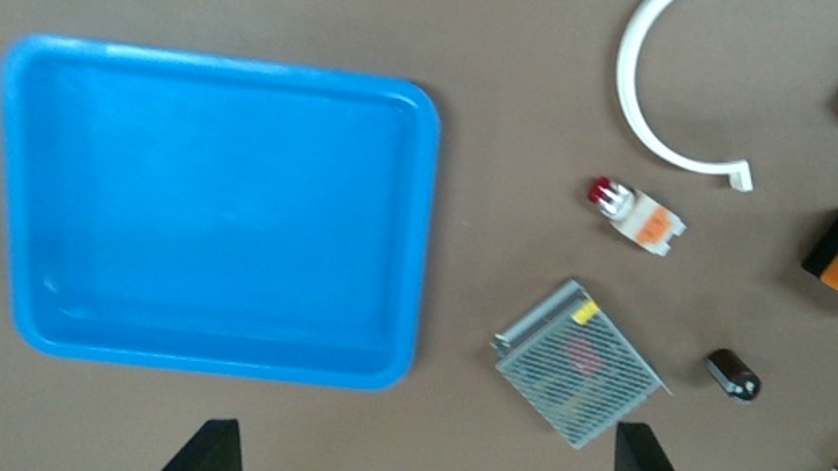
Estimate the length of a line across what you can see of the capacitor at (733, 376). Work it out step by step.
Real size: about 5.3 cm
Edge pixels: (711, 352), (753, 398)
Apparent size = sqrt((753 - 711)^2 + (398 - 352)^2) = 62 px
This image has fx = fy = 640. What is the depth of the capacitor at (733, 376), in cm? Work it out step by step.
Distance = focal length * real size / apparent size = 640 * 5.3 / 62 = 54.7 cm
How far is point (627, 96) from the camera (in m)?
0.51
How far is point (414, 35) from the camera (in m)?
0.51
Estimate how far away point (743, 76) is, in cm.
52.5
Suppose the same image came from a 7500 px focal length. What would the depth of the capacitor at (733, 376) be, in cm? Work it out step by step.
Distance = focal length * real size / apparent size = 7500 * 5.3 / 62 = 641.1 cm
